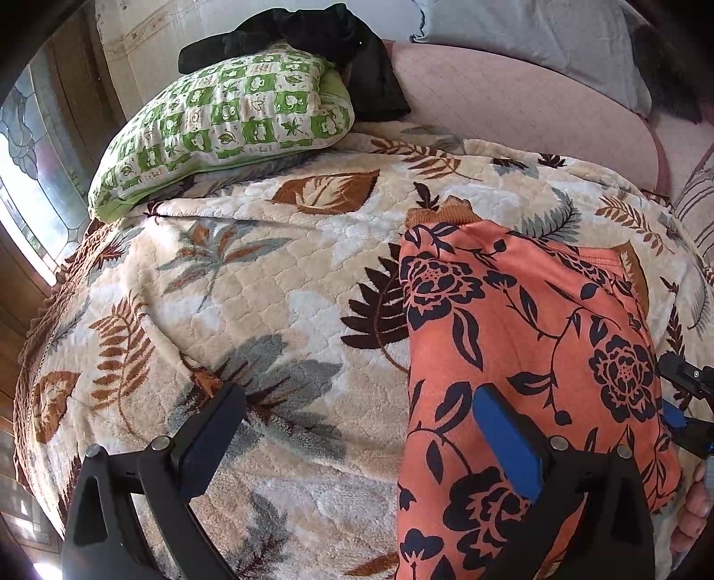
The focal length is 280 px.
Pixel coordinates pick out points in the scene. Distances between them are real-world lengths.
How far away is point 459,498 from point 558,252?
0.712 ft

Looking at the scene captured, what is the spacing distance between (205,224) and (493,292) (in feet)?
1.108

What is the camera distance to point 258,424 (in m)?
0.158

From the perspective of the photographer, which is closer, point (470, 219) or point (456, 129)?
point (470, 219)

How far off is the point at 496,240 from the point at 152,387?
32.3cm

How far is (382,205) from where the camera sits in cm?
29.1

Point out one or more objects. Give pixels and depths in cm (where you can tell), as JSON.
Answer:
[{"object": "green-and-white checked pillow", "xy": [222, 130], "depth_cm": 28.7}, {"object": "black garment", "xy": [330, 40]}, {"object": "grey pillow", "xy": [527, 26]}, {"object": "leaf-patterned blanket", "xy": [250, 294], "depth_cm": 23.9}, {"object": "window", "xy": [22, 178]}, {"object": "pink cushion", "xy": [512, 103], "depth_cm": 31.2}]

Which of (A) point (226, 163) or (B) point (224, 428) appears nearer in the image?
(B) point (224, 428)

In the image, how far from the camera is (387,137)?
0.385 meters

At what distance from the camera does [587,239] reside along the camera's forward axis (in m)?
0.250

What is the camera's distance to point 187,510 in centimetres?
4.2

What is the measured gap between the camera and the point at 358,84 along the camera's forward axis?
0.350 m

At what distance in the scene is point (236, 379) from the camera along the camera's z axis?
0.191 metres

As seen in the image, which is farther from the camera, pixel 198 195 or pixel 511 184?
pixel 198 195

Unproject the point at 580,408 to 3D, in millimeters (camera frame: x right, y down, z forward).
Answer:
(132, 60, 112)

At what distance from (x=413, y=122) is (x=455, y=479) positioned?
473 mm

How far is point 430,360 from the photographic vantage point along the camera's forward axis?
142mm

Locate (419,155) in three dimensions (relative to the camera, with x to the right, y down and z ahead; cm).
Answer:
(9.5, -22.6, 35.7)
